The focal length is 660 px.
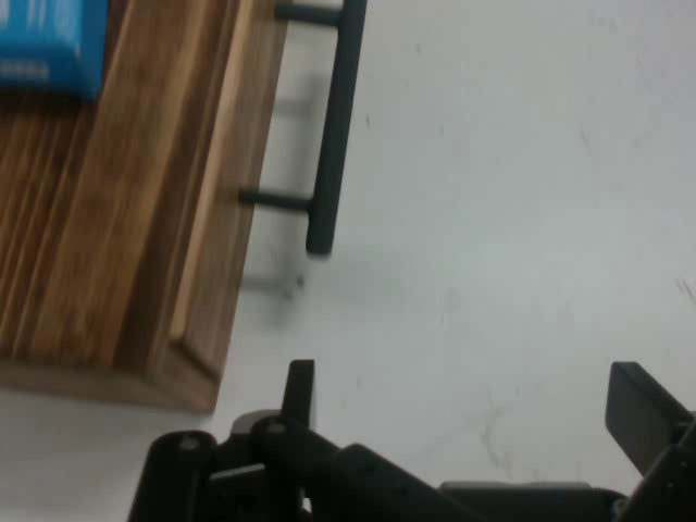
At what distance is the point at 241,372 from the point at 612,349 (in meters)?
0.227

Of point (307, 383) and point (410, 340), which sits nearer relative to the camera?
point (307, 383)

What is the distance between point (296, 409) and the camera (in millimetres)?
145

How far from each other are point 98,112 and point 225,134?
0.182ft

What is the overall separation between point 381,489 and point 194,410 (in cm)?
29.4

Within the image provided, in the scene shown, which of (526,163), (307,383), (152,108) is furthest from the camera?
(526,163)

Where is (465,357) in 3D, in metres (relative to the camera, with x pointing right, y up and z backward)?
(0.072, -0.060, -0.404)

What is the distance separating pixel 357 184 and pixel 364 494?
35.2cm

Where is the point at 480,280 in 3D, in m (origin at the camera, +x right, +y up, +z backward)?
(0.084, -0.013, -0.421)

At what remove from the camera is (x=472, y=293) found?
41.8 cm

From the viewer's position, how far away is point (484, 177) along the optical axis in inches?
17.56

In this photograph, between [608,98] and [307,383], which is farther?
[608,98]

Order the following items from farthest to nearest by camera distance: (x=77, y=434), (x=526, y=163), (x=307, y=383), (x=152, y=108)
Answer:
(x=526, y=163) → (x=77, y=434) → (x=152, y=108) → (x=307, y=383)

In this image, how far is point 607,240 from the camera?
0.431m

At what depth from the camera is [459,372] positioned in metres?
0.400

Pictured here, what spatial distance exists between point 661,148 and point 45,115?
0.385 m

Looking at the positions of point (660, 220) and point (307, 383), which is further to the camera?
point (660, 220)

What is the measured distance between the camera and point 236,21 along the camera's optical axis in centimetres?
32.1

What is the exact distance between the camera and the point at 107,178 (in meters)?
0.284

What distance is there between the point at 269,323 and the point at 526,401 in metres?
0.163

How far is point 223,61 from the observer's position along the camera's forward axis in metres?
0.309

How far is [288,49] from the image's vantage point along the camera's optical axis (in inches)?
18.78

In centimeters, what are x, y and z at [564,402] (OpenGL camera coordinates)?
(12.9, -8.5, -39.5)
